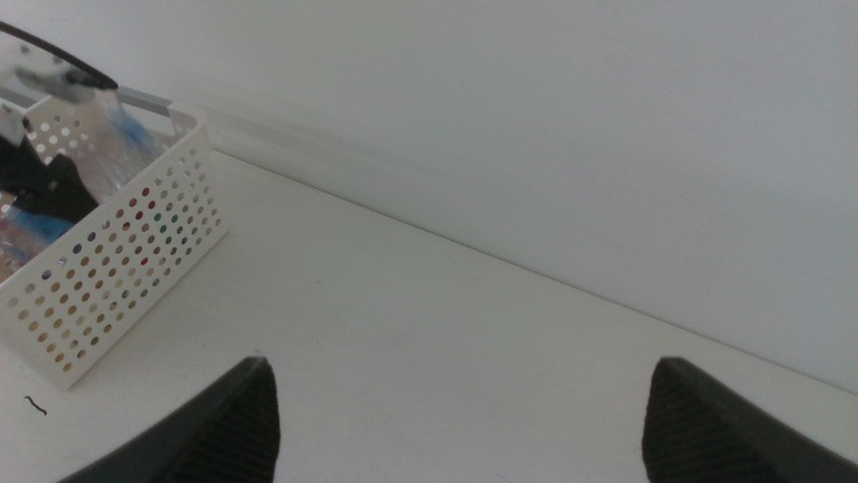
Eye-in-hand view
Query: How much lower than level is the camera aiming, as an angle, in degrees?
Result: 46
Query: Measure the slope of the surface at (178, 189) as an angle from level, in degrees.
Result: 80
